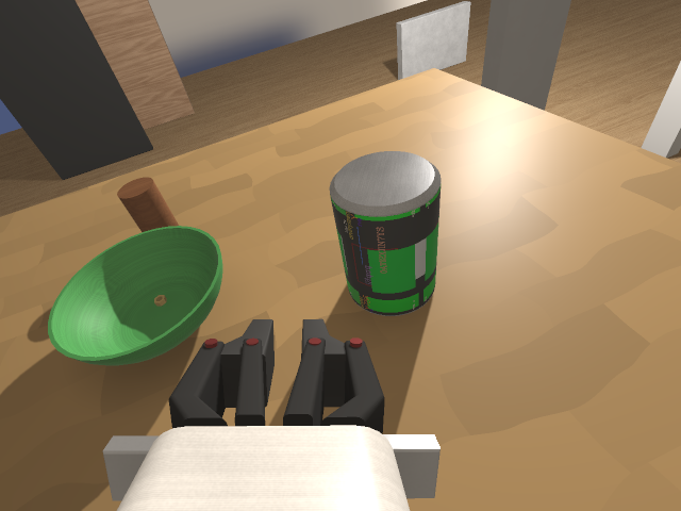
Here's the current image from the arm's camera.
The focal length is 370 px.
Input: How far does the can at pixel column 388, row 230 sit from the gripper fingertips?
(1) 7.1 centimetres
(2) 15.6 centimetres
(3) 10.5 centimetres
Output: 3
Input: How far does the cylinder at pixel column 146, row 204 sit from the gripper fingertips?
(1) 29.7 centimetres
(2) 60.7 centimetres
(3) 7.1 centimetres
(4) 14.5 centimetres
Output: 1
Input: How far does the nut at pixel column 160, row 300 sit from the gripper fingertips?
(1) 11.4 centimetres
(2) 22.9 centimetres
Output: 2
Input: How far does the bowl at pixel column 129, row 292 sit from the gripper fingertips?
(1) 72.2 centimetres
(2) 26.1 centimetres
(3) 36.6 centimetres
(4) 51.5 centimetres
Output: 2
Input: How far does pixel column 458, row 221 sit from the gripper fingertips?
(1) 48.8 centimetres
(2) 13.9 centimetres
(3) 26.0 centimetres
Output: 3
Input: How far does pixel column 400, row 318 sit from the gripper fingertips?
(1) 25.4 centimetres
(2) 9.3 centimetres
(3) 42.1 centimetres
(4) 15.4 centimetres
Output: 4
